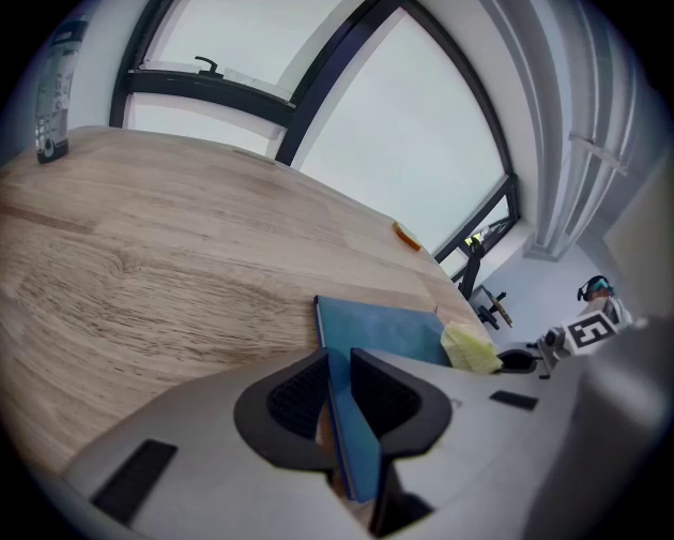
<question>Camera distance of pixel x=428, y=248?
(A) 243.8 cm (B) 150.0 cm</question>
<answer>(B) 150.0 cm</answer>
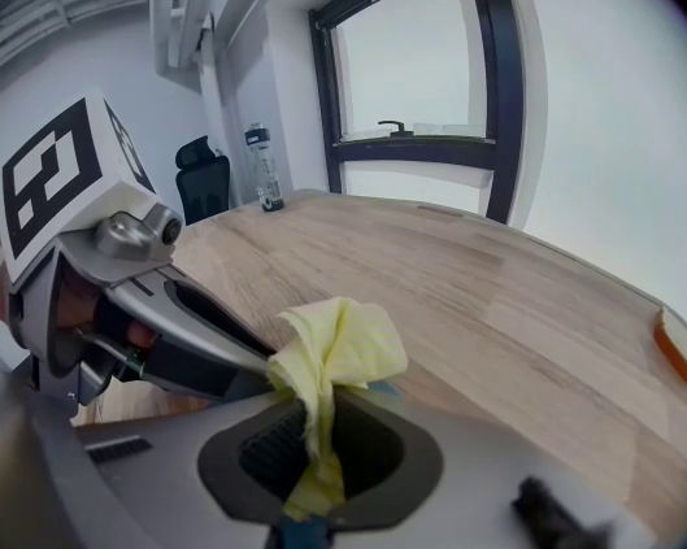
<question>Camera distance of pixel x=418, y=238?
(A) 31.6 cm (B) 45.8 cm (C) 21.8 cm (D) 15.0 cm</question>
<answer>(A) 31.6 cm</answer>
